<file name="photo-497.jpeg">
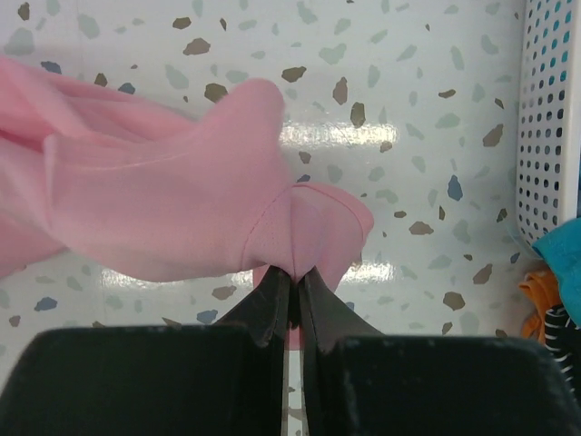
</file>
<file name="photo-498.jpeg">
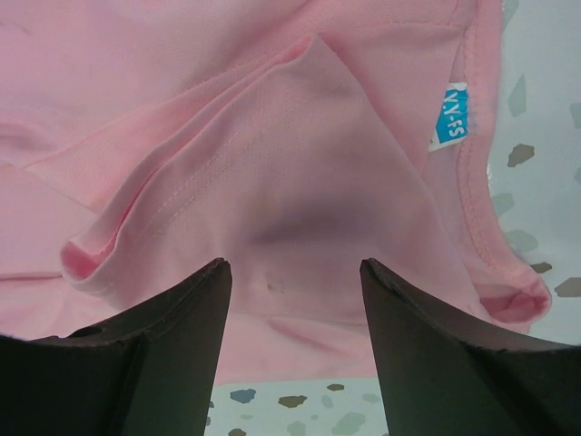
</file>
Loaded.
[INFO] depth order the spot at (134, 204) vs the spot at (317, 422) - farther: The spot at (317, 422)
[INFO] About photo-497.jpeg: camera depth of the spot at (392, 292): 31.3cm
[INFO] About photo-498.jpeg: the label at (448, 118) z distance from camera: 14.5cm
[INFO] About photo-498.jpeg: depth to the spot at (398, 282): 11.4cm
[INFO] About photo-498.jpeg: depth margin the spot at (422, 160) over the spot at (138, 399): 8.8cm
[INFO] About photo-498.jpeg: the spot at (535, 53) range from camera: 13.2cm
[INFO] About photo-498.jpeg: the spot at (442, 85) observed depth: 14.0cm
